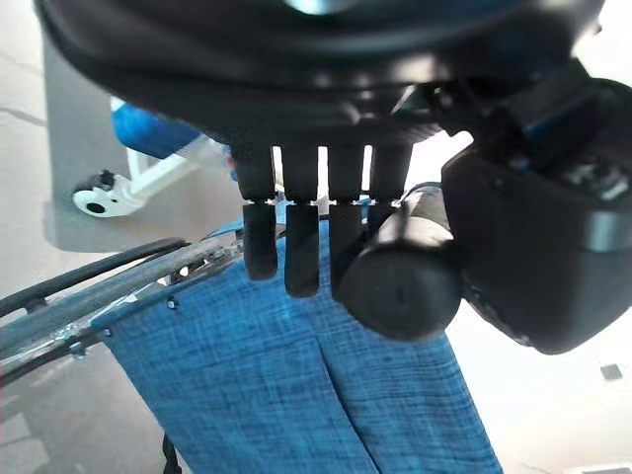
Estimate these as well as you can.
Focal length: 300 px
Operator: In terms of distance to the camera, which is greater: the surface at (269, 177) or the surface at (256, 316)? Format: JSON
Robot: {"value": "surface at (256, 316)"}
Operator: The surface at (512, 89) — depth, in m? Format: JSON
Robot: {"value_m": 0.05}
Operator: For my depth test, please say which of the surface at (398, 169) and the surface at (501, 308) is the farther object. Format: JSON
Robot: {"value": "surface at (398, 169)"}
